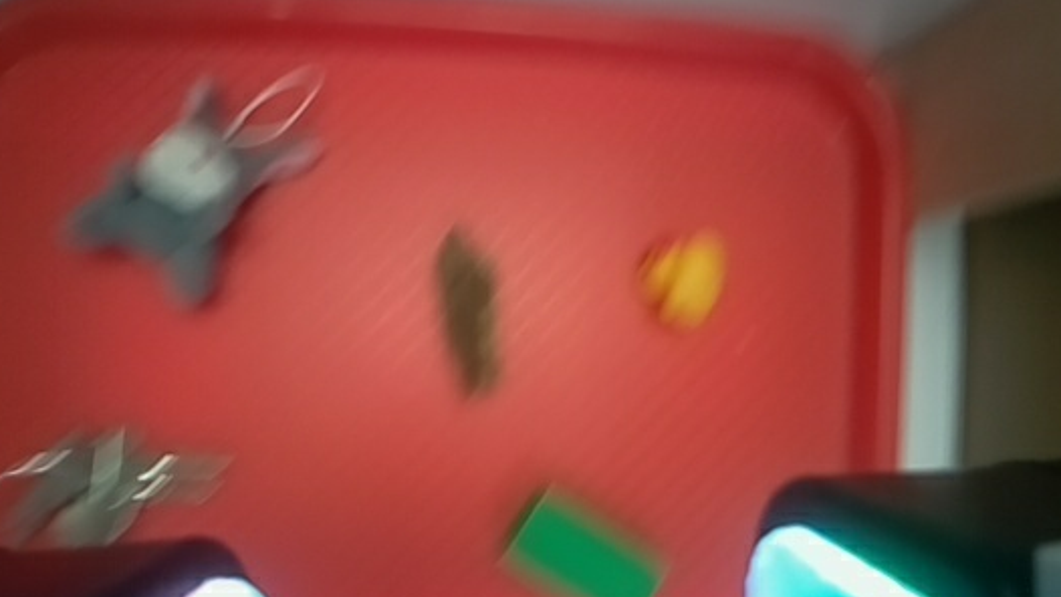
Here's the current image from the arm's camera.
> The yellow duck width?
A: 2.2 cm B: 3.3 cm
B
